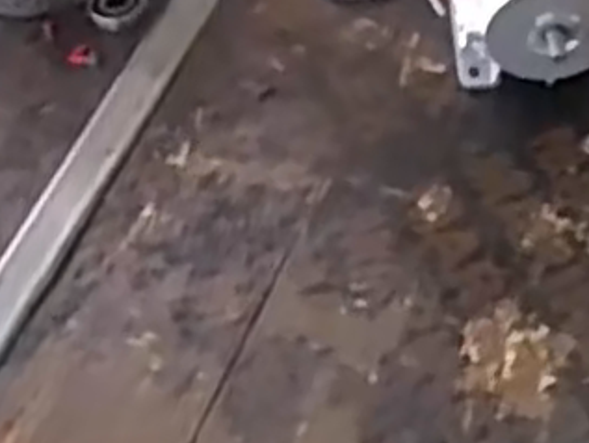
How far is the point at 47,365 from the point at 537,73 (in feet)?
1.141

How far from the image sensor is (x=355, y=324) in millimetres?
735

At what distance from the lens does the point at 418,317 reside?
73.0cm

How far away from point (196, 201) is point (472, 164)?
178mm

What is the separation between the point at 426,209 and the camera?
0.770 meters

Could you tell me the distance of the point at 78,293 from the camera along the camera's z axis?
77.9cm

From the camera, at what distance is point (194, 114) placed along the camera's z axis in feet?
2.751

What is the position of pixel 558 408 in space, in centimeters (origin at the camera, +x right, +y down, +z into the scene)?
(15.0, 10.8, 68.4)

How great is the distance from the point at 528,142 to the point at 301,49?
17.6 centimetres

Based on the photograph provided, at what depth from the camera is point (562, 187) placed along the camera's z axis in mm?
766

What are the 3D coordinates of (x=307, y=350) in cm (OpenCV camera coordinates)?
(0.9, 7.7, 73.5)

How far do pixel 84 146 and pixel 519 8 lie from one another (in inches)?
11.78

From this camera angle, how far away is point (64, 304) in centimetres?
77.5

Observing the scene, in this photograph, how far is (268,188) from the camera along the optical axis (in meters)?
0.801

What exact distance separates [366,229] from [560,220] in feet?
0.400

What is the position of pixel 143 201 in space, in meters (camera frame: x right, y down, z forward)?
(-0.092, -0.012, 0.807)

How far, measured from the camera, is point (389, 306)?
738 mm
